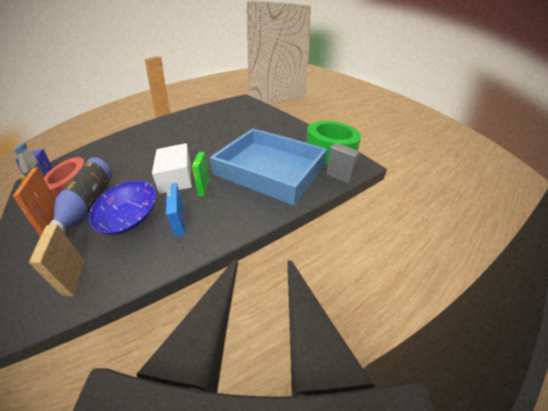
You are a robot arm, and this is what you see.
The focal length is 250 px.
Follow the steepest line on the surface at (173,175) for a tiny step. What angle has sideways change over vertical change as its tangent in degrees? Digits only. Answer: 0
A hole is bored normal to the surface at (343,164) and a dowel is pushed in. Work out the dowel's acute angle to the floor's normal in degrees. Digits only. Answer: 90
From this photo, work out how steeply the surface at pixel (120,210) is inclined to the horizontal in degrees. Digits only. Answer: 2
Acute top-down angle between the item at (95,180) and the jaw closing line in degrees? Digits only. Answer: 89
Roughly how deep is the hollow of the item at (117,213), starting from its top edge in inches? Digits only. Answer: 1
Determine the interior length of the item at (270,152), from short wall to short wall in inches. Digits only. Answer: 6
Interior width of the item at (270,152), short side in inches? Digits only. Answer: 5
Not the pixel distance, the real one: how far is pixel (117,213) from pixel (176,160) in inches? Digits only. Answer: 5
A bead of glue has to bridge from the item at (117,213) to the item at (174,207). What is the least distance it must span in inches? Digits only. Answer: 1
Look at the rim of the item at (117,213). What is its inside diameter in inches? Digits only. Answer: 4
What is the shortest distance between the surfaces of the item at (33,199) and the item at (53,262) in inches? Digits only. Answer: 3
